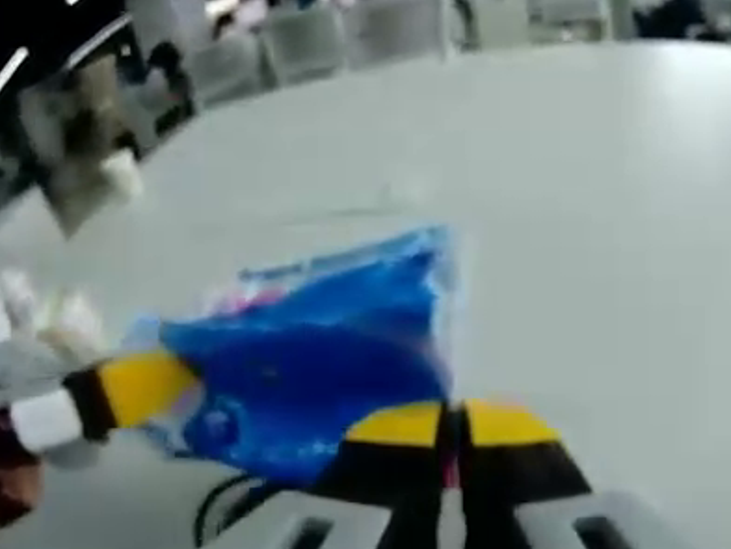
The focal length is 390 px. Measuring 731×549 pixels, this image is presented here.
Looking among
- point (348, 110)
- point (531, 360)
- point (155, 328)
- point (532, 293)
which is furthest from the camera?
point (348, 110)

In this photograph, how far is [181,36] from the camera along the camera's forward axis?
4.578m

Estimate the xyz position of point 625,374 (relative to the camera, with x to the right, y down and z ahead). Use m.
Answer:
(0.149, 0.065, 0.192)

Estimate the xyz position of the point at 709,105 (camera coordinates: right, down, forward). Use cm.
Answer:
(48.6, -23.5, 36.7)

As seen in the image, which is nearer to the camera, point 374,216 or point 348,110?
point 374,216

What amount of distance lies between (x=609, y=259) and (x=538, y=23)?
9.324ft

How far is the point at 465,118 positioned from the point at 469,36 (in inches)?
98.13

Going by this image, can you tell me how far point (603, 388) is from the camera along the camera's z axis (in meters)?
0.194

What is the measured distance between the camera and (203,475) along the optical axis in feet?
0.757

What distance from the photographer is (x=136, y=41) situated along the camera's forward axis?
4.548m

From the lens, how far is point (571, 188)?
1.077 ft

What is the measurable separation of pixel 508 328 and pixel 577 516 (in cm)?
20.6

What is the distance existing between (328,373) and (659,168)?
380 mm

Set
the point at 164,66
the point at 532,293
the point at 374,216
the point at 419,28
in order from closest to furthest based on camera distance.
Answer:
the point at 532,293 → the point at 374,216 → the point at 419,28 → the point at 164,66

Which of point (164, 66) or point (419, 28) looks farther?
point (164, 66)

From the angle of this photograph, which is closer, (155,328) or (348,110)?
(155,328)

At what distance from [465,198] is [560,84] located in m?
0.344

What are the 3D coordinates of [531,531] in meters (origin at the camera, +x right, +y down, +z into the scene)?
(0.024, 0.043, 0.050)

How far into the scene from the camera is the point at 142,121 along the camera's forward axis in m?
3.993

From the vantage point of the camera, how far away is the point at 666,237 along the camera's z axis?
25.0 centimetres

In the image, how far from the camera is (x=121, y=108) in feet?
13.504

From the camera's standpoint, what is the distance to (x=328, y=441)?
0.451 ft

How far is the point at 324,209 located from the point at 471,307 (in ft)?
0.702
